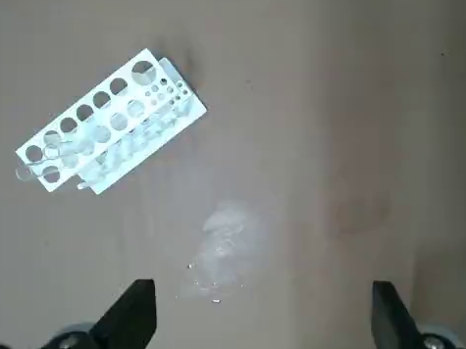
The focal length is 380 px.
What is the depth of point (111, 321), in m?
0.11
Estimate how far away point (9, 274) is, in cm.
61.8
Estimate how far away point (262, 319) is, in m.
0.64
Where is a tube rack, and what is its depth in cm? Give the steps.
Location: (108, 122)
Opposite edges: (42, 183), (181, 76)
Apparent span = sqrt((181 - 42)**2 + (183 - 76)**2) = 175 px
Actual span ~ 23.9 cm
Depth = focal length * actual span / apparent span = 380 * 23.9 / 175 = 51.9 cm
